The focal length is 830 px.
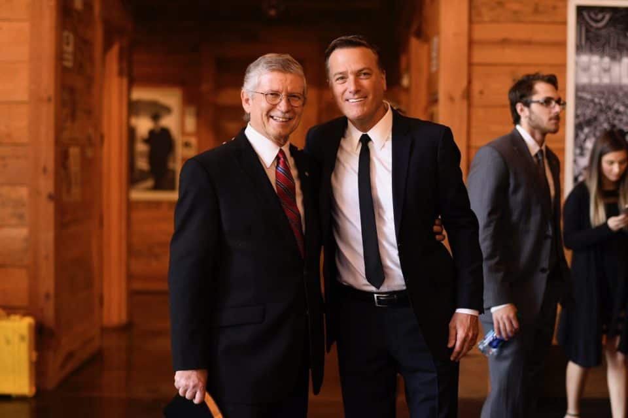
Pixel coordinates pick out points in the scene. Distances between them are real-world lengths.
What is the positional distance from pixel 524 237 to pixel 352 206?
0.94m

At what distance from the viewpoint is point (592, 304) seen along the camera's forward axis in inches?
164

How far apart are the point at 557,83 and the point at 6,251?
3.39 meters

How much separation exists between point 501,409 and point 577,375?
1144mm

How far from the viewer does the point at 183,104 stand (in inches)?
358

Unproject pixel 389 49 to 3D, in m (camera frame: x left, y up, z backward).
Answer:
(-0.80, 1.70, -8.80)

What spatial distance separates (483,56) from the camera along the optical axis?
4.80 metres

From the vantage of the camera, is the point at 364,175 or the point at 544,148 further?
the point at 544,148

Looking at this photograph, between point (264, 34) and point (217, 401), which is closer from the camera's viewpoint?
point (217, 401)

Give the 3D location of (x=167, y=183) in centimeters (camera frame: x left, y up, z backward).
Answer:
(162, 28, -916)

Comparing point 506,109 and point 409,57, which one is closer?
point 506,109

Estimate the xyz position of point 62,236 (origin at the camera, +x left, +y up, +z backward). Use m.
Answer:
(1.58, -0.17, -5.20)

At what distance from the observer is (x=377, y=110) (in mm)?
2604

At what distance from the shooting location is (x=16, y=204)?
198 inches

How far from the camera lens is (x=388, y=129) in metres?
2.62

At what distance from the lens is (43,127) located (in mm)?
4984

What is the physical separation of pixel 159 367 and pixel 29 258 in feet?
3.98

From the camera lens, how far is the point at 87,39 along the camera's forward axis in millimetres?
5723

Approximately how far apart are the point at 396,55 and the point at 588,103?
3963mm

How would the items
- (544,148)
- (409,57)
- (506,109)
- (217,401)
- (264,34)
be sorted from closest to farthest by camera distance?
(217,401)
(544,148)
(506,109)
(409,57)
(264,34)

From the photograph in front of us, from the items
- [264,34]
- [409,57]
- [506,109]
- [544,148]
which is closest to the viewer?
[544,148]

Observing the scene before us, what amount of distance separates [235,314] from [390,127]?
781mm

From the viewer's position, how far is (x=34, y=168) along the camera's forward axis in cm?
500
